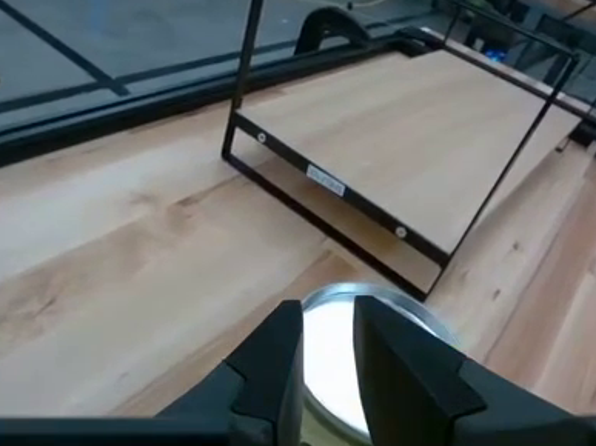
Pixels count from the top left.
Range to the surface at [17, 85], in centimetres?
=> 196.5 centimetres
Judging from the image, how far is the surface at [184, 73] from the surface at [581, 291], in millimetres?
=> 2302 millimetres
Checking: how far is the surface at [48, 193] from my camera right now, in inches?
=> 13.2 inches
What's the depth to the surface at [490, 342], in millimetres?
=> 341 millimetres
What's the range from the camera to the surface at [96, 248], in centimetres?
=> 31.0 centimetres
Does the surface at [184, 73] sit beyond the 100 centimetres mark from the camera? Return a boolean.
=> true
